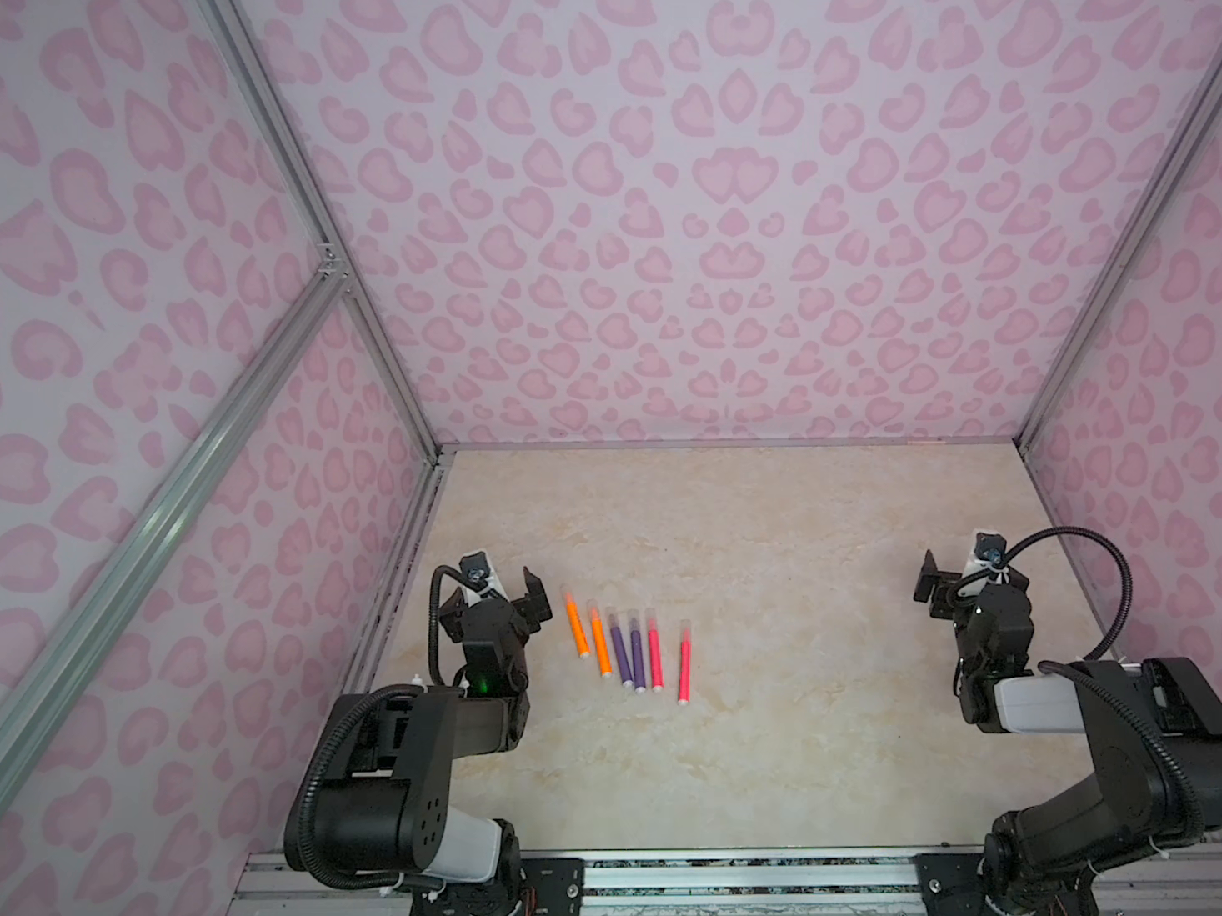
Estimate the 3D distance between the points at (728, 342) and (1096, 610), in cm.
77.2
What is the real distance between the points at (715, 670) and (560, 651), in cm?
23.8
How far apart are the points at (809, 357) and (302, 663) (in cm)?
93.8
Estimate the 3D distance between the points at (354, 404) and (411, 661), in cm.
42.8
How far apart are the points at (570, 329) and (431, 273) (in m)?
0.230
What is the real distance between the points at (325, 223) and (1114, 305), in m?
1.209
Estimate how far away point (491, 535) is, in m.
1.105
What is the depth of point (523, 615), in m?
0.840
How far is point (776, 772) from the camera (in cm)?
83.9
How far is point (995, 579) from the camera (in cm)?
78.5
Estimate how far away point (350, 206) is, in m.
0.904
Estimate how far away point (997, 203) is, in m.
0.915
